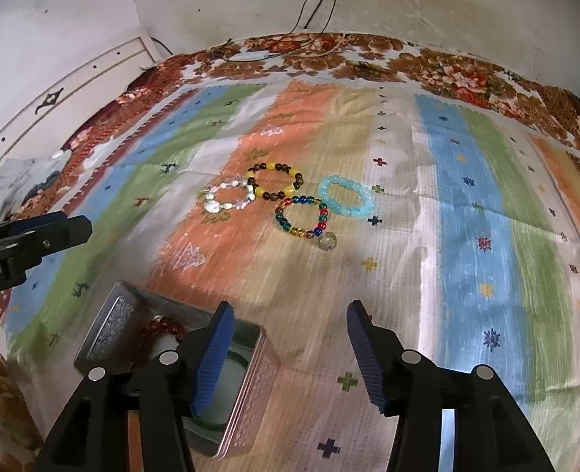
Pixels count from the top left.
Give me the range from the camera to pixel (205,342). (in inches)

The depth is 3 in.

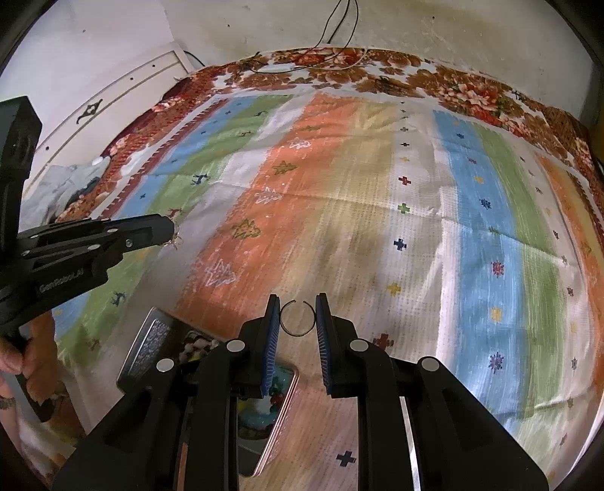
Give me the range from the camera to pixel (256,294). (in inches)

The depth is 10 in.

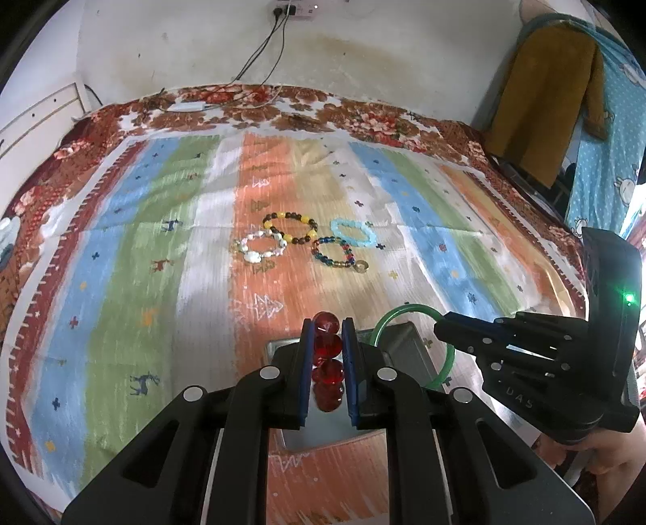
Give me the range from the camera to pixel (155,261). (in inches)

The depth is 11 in.

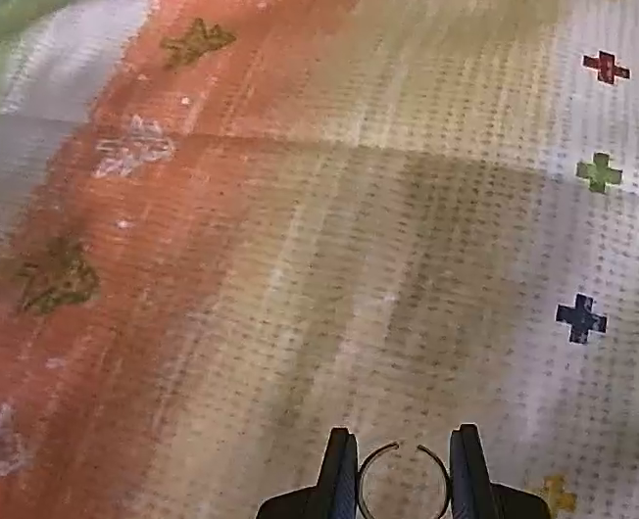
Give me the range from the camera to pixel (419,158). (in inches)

The depth is 8 in.

